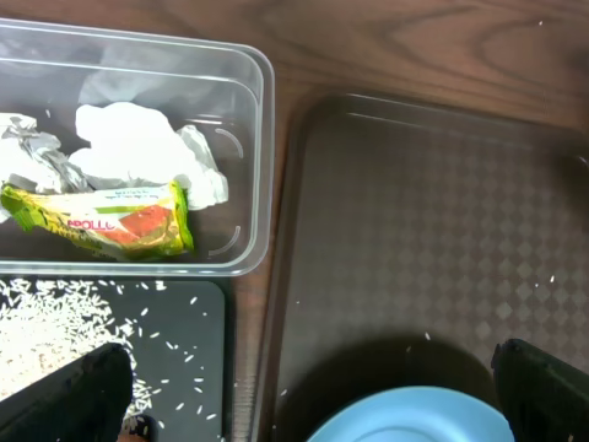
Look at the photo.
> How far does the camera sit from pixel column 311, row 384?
29.9 cm
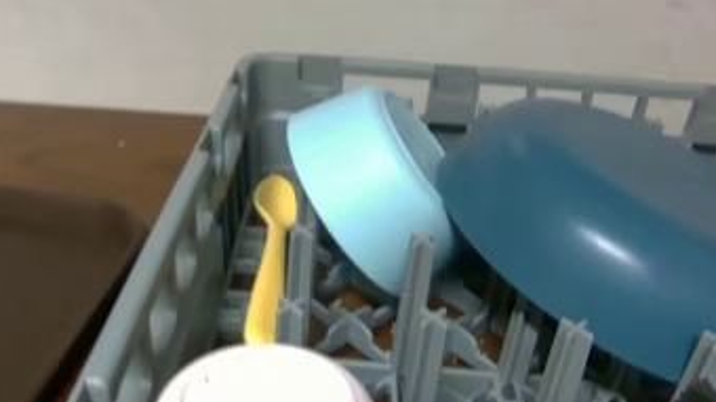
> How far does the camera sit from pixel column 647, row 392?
33.8 cm
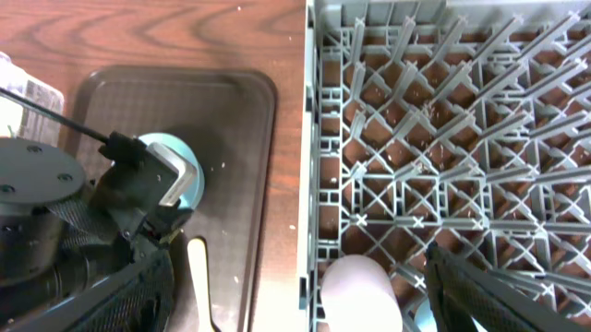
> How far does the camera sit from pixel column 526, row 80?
36.5 cm
